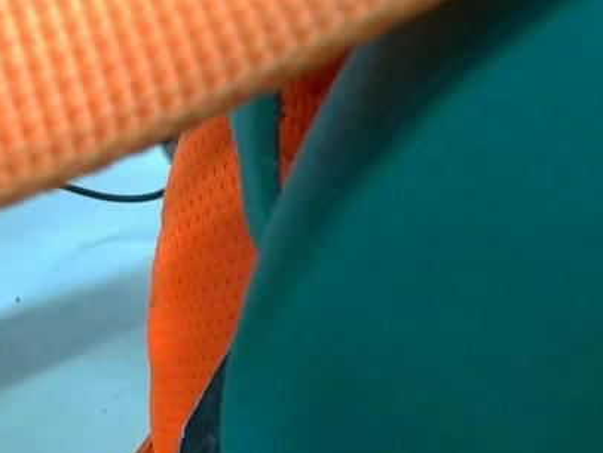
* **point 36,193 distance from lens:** 39 mm.
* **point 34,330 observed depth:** 342 mm.
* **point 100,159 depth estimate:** 38 mm.
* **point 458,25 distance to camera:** 40 mm.
